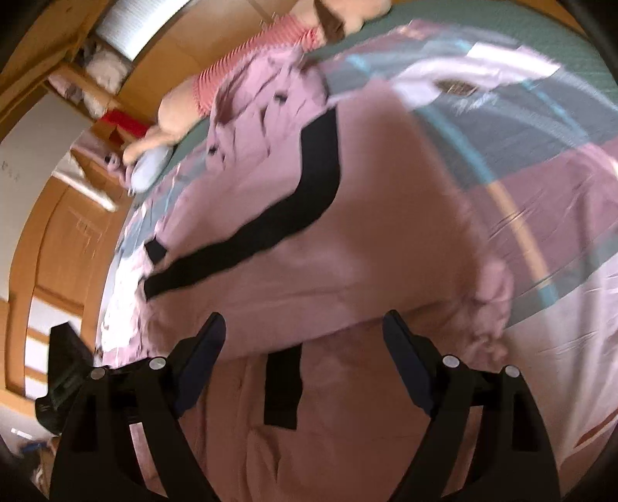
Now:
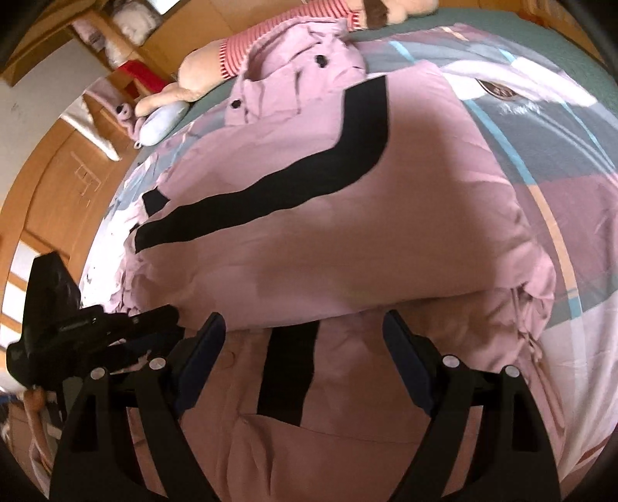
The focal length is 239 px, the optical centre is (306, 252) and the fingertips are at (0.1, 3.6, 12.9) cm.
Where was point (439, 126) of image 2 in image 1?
[387, 150]
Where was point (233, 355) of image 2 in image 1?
[239, 380]
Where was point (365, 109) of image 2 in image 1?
[320, 146]
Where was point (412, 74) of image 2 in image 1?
[361, 98]
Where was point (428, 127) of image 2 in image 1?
[376, 154]
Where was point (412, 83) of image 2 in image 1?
[360, 109]
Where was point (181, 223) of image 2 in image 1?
[182, 271]
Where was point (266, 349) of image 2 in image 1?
[265, 371]
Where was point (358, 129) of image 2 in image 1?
[316, 166]
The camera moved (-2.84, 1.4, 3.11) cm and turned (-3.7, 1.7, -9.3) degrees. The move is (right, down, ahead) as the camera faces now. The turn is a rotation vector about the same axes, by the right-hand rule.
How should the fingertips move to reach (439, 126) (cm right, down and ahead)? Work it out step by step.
Match in image 1: (387, 150)
Lens distortion: too large to triangulate
Depth by eye ≈ 15.4 cm
Right of the camera ≈ 11.0 cm
Down from the camera ≈ -10.3 cm
Offset = (right, down, depth) - fingertips = (11.0, -10.3, 15.4) - (0.1, 3.6, 12.9) = (10.9, -13.9, 2.5) cm
Between the fingers? no
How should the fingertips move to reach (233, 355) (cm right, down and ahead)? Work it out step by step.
Match in image 1: (239, 380)
Lens distortion: too large to triangulate
Depth by eye ≈ 17.5 cm
Right of the camera ≈ -5.9 cm
Down from the camera ≈ 8.4 cm
Offset = (right, down, depth) - fingertips = (-5.9, 8.4, 17.5) - (0.1, 3.6, 12.9) = (-6.0, 4.8, 4.6) cm
Between the fingers? no
